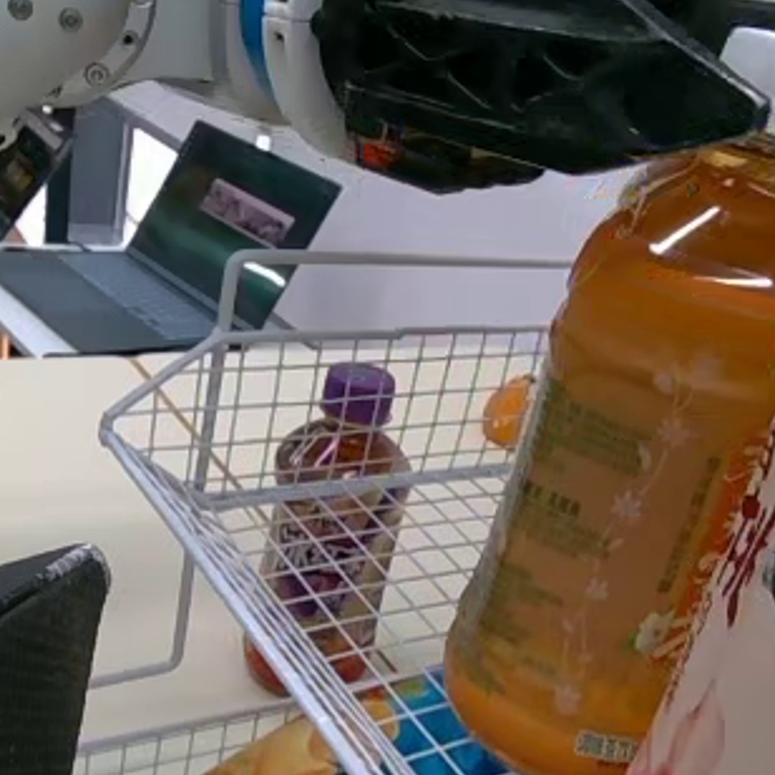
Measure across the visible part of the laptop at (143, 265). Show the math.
True size ≈ 38.9 cm
Edges: (46, 323), (306, 170)
Size in pixels = √((306 - 46)² + (323 - 170)²) = 302 px
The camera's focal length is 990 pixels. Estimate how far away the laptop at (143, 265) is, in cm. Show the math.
Distance = focal length × true size / size in pixels = 990 × 38.9 / 302 = 127.5 cm
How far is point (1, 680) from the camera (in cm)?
7.4
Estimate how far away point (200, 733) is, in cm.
41.6
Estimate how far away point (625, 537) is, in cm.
20.3
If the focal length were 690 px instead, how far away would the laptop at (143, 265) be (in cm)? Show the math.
Distance = focal length × true size / size in pixels = 690 × 38.9 / 302 = 88.9 cm
